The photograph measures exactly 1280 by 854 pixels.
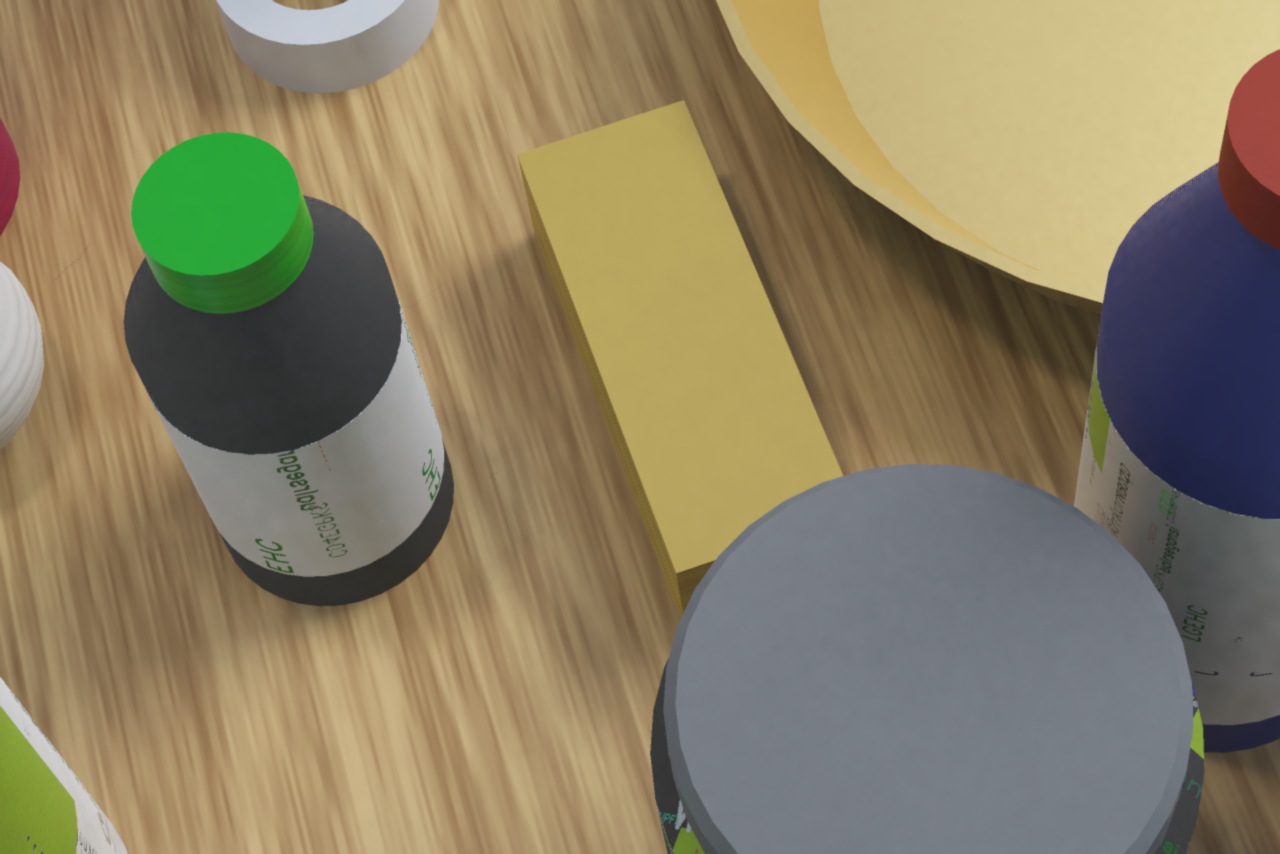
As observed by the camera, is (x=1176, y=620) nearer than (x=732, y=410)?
Yes

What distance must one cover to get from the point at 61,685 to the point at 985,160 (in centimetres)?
23.1

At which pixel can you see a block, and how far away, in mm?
(674, 335), 538 mm

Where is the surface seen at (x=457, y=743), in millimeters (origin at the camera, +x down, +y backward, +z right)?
(64, -533, -37)

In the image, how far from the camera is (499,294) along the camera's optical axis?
0.583 metres

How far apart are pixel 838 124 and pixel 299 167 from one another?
0.415 feet

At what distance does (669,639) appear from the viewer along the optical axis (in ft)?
1.773

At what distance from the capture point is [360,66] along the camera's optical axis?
0.607 meters

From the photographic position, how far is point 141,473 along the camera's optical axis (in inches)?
22.41

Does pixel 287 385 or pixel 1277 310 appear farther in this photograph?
pixel 287 385

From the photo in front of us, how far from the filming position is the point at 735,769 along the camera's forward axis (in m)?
0.395

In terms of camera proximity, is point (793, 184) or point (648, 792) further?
point (793, 184)

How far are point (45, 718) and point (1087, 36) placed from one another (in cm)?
27.6

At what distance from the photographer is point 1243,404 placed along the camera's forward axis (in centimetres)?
40.7

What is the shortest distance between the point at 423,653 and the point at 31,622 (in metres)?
0.085

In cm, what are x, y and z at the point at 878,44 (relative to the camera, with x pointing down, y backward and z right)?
(-8.8, -60.2, 5.5)

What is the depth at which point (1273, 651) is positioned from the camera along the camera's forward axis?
475mm

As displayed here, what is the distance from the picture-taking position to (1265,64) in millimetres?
385
